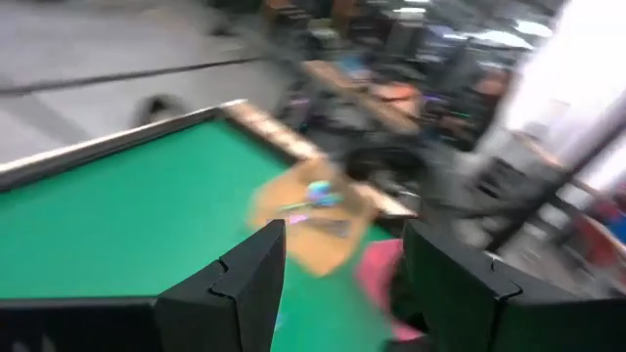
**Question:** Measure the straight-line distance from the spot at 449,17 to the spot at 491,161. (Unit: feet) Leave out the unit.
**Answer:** 6.1

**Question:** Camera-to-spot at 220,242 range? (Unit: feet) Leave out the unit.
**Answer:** 1.6

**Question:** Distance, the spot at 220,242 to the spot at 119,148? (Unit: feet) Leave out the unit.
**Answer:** 0.8

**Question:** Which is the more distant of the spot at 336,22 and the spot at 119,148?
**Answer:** spot at 336,22

